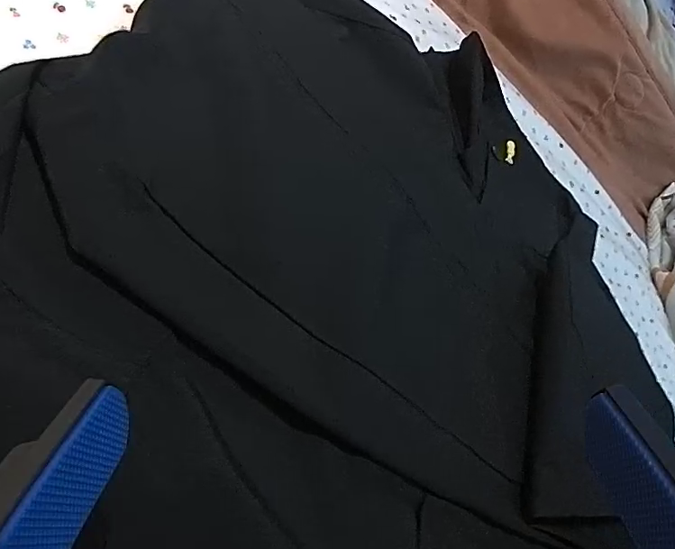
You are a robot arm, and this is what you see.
Distance from camera: which is greater, point (x=634, y=60) or point (x=121, y=306)?

Point (x=634, y=60) is deeper.

Distance of point (x=247, y=205) from the lens?

Somewhere near 227 mm.

What's the depth of point (x=474, y=96) in this frame?

It's roughly 398 mm from the lens.

For this image, determine the depth of point (x=191, y=275).

The camera is 203 mm from point (x=191, y=275).

What is the distance between the camera and point (x=216, y=203)?

218 mm from the camera.

Estimate the camera's range to point (x=550, y=85).

It's roughly 622 mm from the lens.

In the actual world, point (x=550, y=85) is how far from point (x=191, y=275)?

Around 573 mm.

